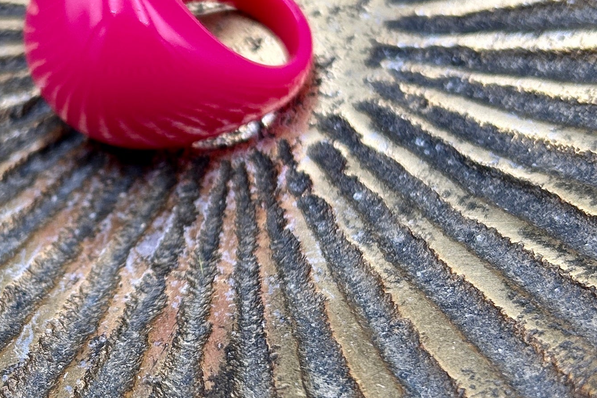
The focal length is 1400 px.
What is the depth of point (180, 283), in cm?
13.8
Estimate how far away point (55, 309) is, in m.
0.14
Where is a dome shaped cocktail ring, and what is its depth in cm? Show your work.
Location: (153, 35)
Endpoints: (27, 9), (306, 73)
Size in the image = sqrt((306 - 27)**2 + (73 - 9)**2) = 286 px
Physical size ~ 2.9 cm
Depth = focal length * physical size / size in the image = 1400 * 2.9 / 286 = 14.2 cm
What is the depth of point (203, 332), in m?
0.13
